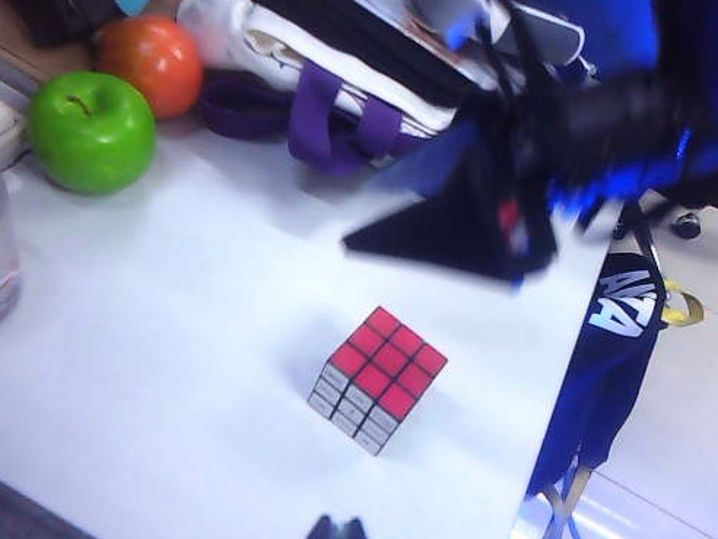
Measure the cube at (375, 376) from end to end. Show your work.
Actual size ~ 7.9 cm
Edges: (337, 426), (412, 330)
Size in the image = sqrt((412 - 337)**2 + (426 - 330)**2) = 122 px
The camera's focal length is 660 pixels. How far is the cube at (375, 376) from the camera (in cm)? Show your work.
Depth = focal length * actual size / size in the image = 660 * 7.9 / 122 = 42.7 cm
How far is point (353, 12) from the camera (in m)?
0.58
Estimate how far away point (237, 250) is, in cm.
48.3
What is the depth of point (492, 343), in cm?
50.6
